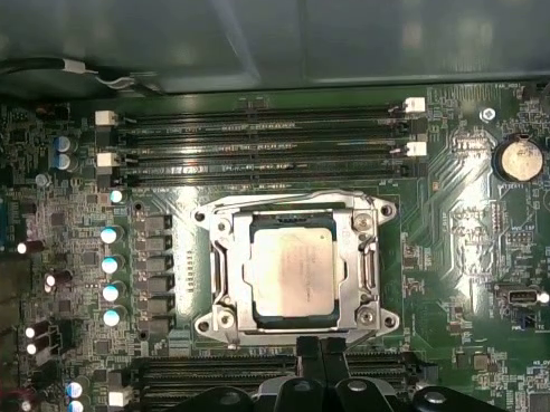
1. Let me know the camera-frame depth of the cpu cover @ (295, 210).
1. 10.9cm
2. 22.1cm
2.
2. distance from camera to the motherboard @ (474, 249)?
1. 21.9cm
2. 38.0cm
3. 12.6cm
1.
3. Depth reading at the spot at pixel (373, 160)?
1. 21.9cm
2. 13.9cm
1.
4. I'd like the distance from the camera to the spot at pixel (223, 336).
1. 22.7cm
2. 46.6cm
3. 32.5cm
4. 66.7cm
1.
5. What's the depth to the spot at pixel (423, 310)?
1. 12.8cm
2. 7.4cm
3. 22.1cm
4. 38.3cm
3.
